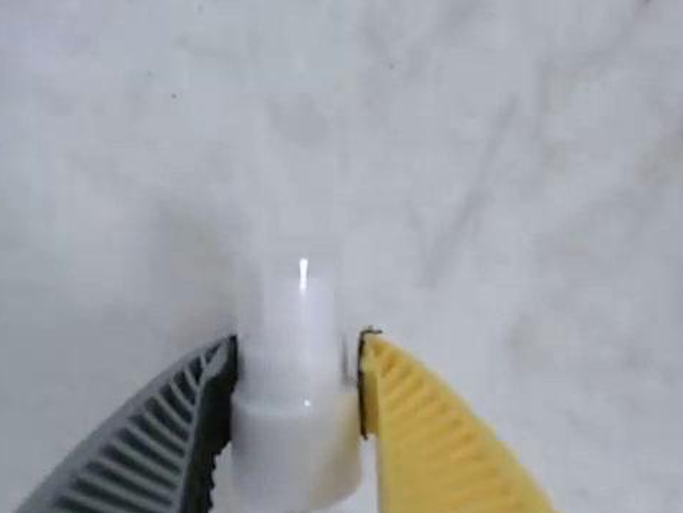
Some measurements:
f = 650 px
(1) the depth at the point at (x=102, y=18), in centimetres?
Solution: 14.5 centimetres, roughly.
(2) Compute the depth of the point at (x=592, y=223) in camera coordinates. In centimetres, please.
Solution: Depth: 14.8 centimetres.
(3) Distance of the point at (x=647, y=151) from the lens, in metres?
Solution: Roughly 0.149 metres.
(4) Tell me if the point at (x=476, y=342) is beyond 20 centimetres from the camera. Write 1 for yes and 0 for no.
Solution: 0
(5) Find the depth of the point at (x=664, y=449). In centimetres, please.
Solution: Roughly 14.9 centimetres from the viewpoint.
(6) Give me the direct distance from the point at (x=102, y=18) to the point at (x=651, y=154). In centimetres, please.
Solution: Around 12.6 centimetres.
